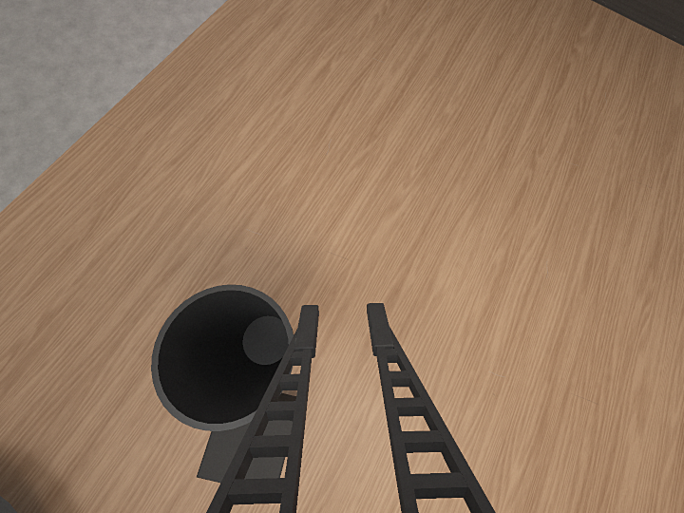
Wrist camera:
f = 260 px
The distance of the point at (174, 94) from the cup at (219, 356) is about 12 in.
The range from the camera to the point at (251, 161) is 11 in.
Of the two, the point at (506, 255) and the cup at (219, 356), the one nearest the camera is the cup at (219, 356).
Taking depth into account, the point at (506, 255) and the point at (107, 372) are 15 in apart.
The point at (174, 94) has a depth from the camera of 12 in.
